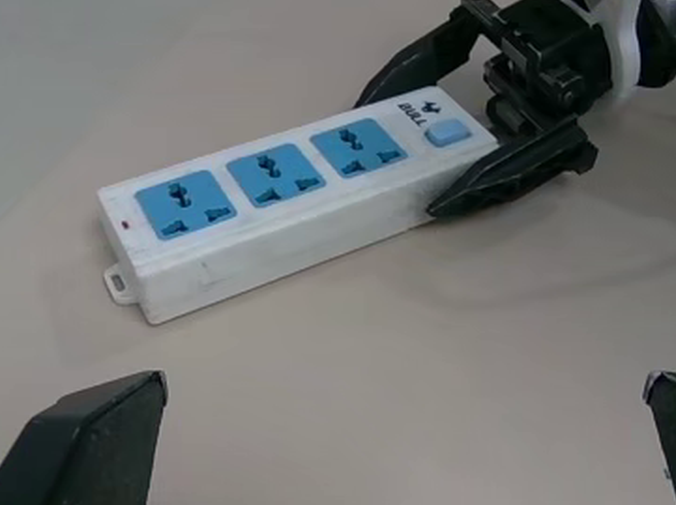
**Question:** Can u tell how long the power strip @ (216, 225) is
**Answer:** 7.0 in

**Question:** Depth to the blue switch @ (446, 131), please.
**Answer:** 13.3 in

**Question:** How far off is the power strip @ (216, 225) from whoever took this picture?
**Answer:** 11.9 in

